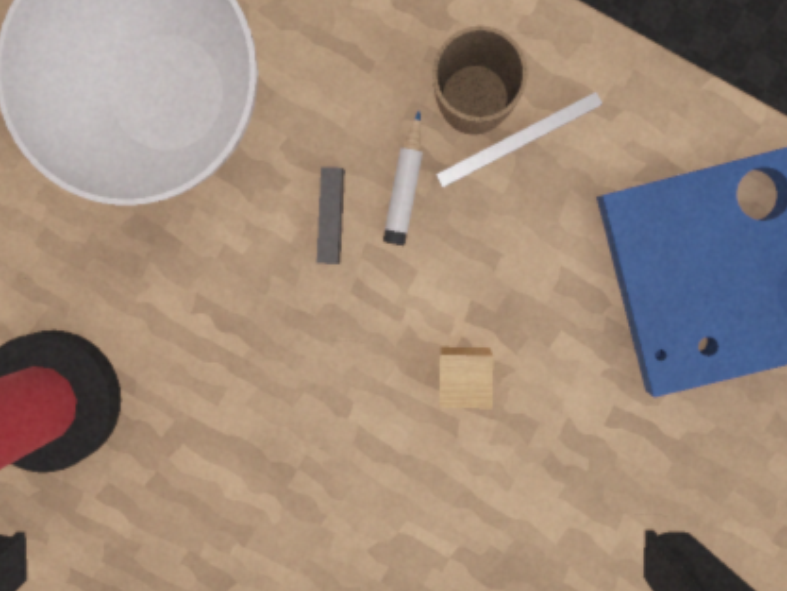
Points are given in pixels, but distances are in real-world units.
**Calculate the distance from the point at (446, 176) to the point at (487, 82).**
Approx. 0.07 m

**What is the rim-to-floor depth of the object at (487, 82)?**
Approx. 0.07 m

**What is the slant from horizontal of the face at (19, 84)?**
Approx. 74°

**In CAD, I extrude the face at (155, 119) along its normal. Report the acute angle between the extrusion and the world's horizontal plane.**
Approx. 90°

